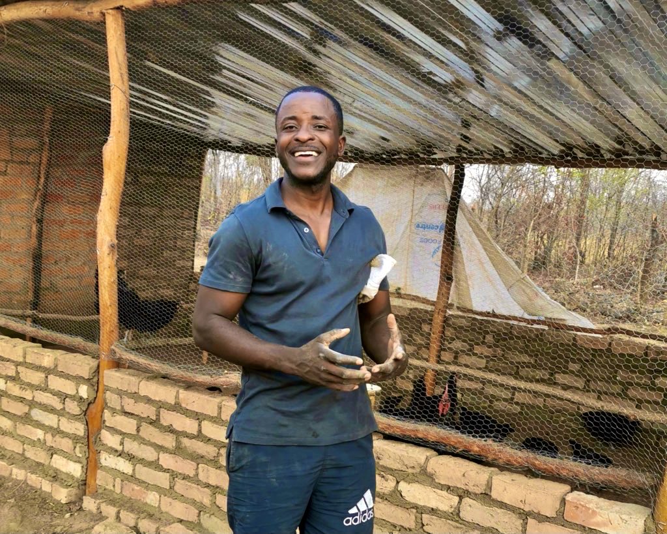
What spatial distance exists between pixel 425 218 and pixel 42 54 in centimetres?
349

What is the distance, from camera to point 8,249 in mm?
4957

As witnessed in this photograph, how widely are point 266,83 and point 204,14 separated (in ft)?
2.91

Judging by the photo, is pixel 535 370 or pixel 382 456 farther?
pixel 535 370

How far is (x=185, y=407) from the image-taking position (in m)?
3.10

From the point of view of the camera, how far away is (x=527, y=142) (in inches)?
166

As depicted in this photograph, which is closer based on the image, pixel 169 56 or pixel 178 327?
pixel 169 56

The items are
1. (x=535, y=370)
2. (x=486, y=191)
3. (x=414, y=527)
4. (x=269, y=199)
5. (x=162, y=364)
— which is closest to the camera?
(x=269, y=199)

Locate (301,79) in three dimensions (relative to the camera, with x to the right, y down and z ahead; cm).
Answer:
(-20, -118, 360)

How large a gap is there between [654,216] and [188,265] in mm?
6216

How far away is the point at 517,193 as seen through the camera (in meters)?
9.80

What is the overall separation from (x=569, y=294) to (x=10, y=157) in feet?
25.5

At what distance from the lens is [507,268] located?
564 centimetres

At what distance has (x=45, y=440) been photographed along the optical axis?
3.74m

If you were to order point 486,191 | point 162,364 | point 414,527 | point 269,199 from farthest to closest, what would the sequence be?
point 486,191
point 162,364
point 414,527
point 269,199

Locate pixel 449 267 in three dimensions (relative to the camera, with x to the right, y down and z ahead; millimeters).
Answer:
(1097, 0, 5441)

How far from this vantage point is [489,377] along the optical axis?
3.74 m

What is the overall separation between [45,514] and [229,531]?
132 centimetres

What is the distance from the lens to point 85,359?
354 cm

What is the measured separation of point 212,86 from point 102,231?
139 centimetres

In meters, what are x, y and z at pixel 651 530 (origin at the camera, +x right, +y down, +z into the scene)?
(1.16, 0.96, 2.10)

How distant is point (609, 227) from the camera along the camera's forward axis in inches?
376

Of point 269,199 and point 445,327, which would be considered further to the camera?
point 445,327
